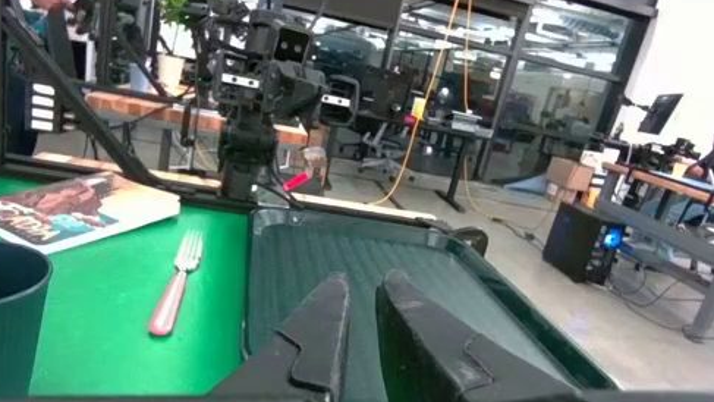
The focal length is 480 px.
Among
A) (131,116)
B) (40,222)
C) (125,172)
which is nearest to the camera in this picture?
(40,222)

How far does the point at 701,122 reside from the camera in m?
4.428

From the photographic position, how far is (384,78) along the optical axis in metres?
4.879

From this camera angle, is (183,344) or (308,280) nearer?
(183,344)

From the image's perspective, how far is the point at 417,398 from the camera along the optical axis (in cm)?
7.4

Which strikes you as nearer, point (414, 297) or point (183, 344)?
point (414, 297)

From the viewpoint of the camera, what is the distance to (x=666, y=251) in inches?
144.97

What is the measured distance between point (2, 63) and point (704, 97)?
529.3 centimetres

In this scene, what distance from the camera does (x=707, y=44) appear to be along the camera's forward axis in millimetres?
4481

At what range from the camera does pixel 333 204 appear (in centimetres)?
89.3

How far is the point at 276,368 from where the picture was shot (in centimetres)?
6.2

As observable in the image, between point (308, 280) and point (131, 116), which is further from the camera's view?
point (131, 116)

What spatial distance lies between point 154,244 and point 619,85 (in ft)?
18.150

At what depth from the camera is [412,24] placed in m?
5.155

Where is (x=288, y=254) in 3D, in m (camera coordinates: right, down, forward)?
(-0.092, 0.071, 0.620)

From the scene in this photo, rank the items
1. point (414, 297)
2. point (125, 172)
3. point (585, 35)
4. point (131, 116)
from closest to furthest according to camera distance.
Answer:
point (414, 297) < point (125, 172) < point (131, 116) < point (585, 35)

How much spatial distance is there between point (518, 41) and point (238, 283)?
525.0cm

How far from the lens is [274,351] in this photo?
6.8 centimetres

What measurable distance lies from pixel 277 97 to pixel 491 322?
358mm

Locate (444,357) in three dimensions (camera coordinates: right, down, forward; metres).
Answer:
(0.012, 0.022, 0.066)

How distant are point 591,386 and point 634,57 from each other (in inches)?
216.20

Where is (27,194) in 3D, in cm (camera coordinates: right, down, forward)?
(-44.4, -0.9, 60.6)

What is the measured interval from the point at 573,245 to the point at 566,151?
6.325 ft
